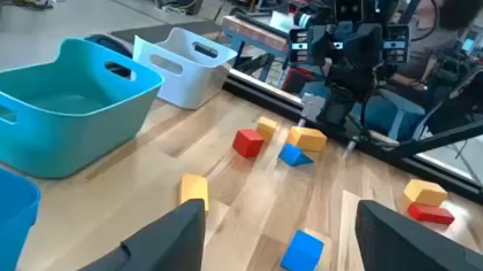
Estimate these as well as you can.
Q: How far do I need to slide sideways to line up with the blue cube @ (300, 260) (cm)?
A: Right by 3 centimeters.
Q: how far in front of the tool tip is the blue cube @ (300, 260), along the approach
In cm, please.
A: 20 centimeters.
Q: Using the camera on the wrist, should the hand be nudged up or down to point right at the blue cube @ (300, 260)?
A: Down.
